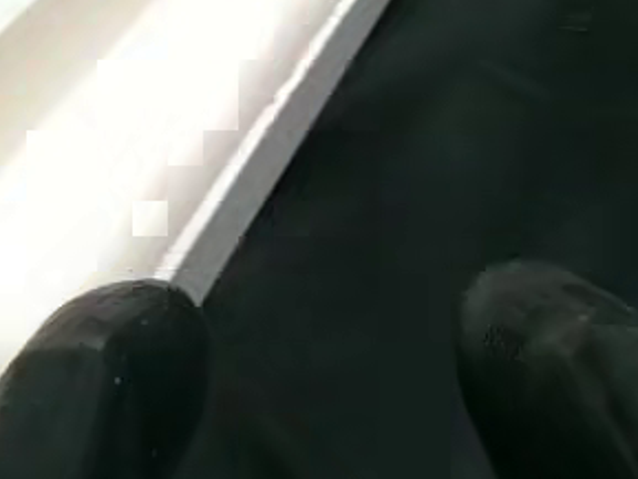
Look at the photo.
Query: Work out which of the surface at (x=100, y=199) and the surface at (x=482, y=394) is closer to the camera.
Options: the surface at (x=100, y=199) | the surface at (x=482, y=394)
Result: the surface at (x=482, y=394)
Query: The surface at (x=179, y=157) or the surface at (x=164, y=382): which one is farther away from the camera?
Options: the surface at (x=164, y=382) | the surface at (x=179, y=157)
Result: the surface at (x=179, y=157)
Query: the depth at the surface at (x=67, y=175)?
Options: 7.2 inches | 4.8 inches
Result: 7.2 inches
Query: Depth reading at the surface at (x=71, y=80)?
Options: 13.2 inches | 7.8 inches
Result: 7.8 inches
Query: What's the depth to the surface at (x=100, y=36)?
Options: 11.4 inches | 16.1 inches | 8.0 inches | 5.7 inches
Result: 8.0 inches
Query: Could you work out the distance between the surface at (x=164, y=382) and the surface at (x=482, y=394)?
Options: 0.9 inches | 1.9 inches | 0.6 inches | 1.3 inches
Result: 1.3 inches
Query: Please give distance of the surface at (x=100, y=36) from the surface at (x=100, y=199).
Options: 1.8 inches | 2.6 inches
Result: 1.8 inches
Query: Distance between the surface at (x=71, y=80) and the surface at (x=179, y=157) please
Options: 3.1 inches | 2.0 inches | 1.3 inches
Result: 1.3 inches
